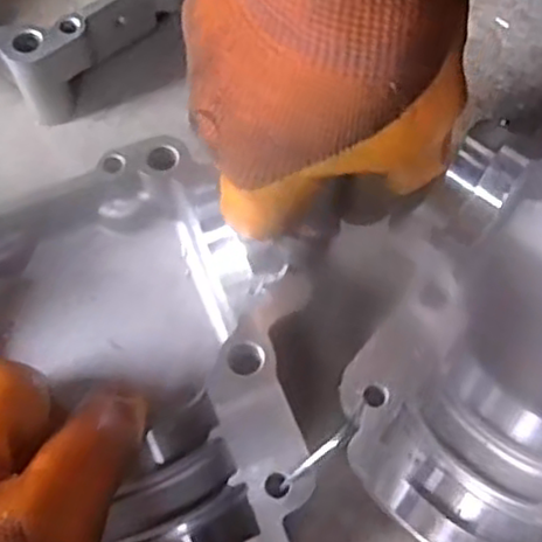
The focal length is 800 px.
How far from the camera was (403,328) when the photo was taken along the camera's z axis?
25.7cm

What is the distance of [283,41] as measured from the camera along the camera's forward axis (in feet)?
0.649

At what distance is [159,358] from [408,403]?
0.094 meters

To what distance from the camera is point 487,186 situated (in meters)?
0.288

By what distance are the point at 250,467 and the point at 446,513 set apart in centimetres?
6.5

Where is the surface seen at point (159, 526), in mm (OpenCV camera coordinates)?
(-34, 77, 254)

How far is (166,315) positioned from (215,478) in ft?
0.223

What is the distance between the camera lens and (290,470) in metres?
0.241

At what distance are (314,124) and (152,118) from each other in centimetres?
15.5

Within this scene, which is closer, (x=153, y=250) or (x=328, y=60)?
(x=328, y=60)

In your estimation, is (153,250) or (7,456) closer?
(7,456)

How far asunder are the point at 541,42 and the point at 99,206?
216mm

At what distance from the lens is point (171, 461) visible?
264 millimetres

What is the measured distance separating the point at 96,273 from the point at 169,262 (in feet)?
0.089

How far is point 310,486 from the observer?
9.47 inches

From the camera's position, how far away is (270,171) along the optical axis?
0.219 metres

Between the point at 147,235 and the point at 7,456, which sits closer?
the point at 7,456

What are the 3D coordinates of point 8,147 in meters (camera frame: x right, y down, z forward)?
(-0.108, -0.052, 0.338)

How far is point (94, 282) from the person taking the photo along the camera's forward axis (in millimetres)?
302

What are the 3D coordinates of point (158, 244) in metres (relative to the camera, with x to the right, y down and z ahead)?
(-0.042, -0.010, 0.308)

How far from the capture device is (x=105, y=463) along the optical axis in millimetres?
230
